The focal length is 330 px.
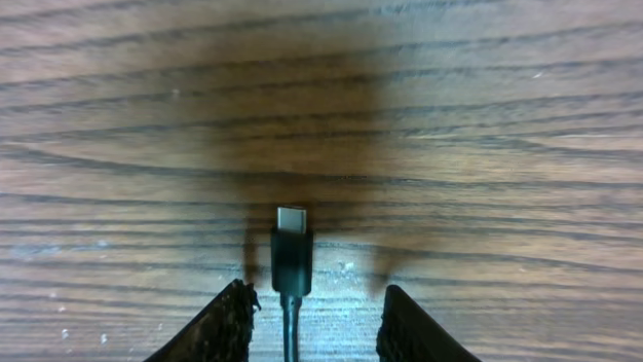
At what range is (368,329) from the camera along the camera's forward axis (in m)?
0.111

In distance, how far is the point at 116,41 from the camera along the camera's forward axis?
83 mm

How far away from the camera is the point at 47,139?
9.1 centimetres

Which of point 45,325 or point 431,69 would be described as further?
point 45,325

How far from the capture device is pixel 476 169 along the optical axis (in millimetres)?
93

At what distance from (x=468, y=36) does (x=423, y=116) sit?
0.022 metres

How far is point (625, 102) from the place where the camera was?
0.286 feet

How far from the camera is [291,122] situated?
89 millimetres

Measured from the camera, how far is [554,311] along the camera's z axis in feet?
0.356

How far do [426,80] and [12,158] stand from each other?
0.116m

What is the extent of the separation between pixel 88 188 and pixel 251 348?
0.072 meters

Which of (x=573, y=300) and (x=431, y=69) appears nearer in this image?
(x=431, y=69)

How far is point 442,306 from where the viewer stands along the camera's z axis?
0.108 m

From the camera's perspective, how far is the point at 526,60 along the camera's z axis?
0.084 metres

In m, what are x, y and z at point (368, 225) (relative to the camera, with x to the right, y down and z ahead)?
(0.014, 0.013, 0.099)

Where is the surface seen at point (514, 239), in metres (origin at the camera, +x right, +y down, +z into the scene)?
(0.058, 0.018, 0.100)

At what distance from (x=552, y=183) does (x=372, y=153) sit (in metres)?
0.053

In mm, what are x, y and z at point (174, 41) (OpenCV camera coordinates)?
(-37, -35, 83)

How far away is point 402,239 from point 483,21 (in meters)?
0.062

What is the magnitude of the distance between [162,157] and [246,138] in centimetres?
2.4
